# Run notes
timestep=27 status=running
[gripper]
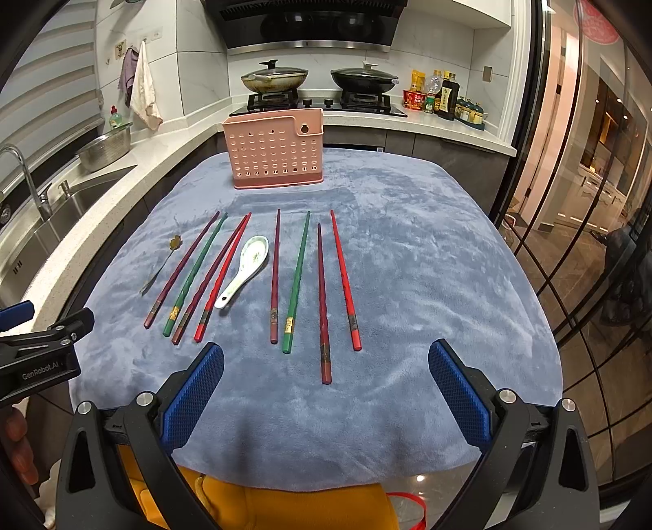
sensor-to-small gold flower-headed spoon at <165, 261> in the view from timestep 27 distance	32.0 centimetres
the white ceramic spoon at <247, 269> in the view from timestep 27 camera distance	30.7 centimetres
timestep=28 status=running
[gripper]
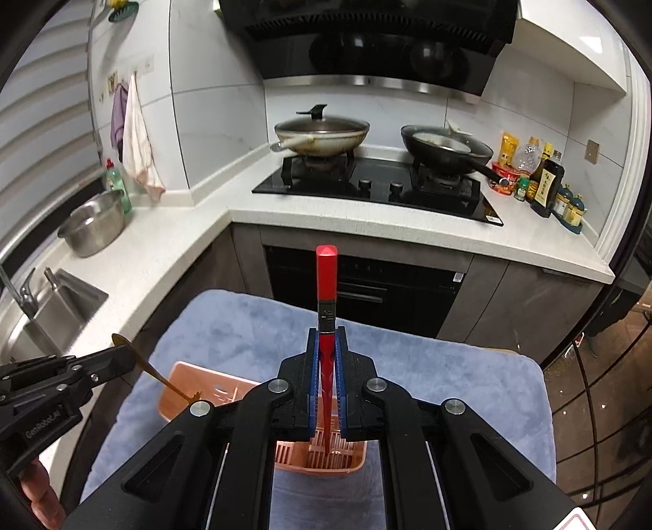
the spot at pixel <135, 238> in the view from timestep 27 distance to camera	37.3 centimetres
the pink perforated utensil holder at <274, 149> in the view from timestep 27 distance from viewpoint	42.3 centimetres
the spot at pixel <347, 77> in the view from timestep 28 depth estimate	76.3 centimetres
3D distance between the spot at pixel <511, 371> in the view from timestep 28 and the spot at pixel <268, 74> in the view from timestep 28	122.3 centimetres
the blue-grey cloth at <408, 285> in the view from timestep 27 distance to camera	29.4 centimetres
